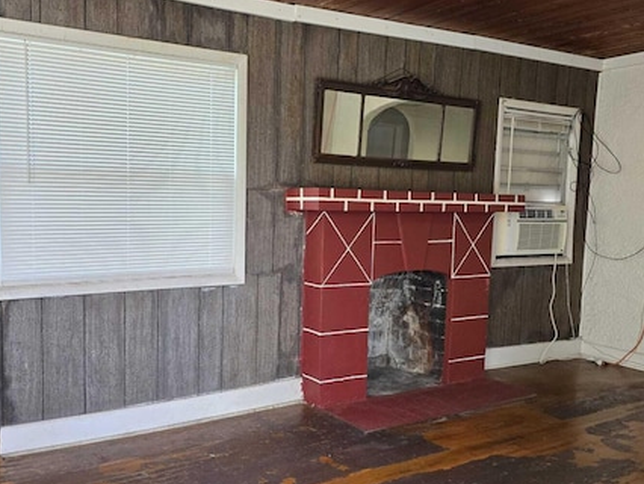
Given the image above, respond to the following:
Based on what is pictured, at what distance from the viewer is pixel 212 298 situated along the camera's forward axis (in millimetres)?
3984

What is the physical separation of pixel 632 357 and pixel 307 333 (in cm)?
301

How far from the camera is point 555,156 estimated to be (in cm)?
570

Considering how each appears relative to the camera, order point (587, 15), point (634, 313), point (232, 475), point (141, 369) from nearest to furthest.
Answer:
point (232, 475) < point (141, 369) < point (587, 15) < point (634, 313)

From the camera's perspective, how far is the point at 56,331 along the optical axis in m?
3.47

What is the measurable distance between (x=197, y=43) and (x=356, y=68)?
115cm

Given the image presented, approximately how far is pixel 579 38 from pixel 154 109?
329 cm

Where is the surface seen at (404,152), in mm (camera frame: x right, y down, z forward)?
(595, -648, 4735)

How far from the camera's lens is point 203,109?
3898mm

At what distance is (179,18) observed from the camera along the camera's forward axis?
3.76 m

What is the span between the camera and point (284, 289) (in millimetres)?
4293

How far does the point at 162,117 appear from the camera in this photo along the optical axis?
3764mm

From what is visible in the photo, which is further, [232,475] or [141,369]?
[141,369]

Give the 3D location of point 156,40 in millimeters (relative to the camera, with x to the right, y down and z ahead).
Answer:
(-935, -1136, 3687)

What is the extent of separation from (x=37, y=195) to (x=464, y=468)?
265 centimetres

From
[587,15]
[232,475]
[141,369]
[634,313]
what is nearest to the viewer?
[232,475]

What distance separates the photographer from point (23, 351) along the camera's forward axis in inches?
133

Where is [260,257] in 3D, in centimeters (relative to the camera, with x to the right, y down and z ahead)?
(-40, 10, 418)

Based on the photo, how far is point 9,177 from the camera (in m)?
3.29

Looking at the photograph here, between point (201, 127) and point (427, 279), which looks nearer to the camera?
point (201, 127)

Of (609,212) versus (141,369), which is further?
(609,212)

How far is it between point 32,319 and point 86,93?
49.3 inches

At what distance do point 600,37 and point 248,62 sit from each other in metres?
2.75
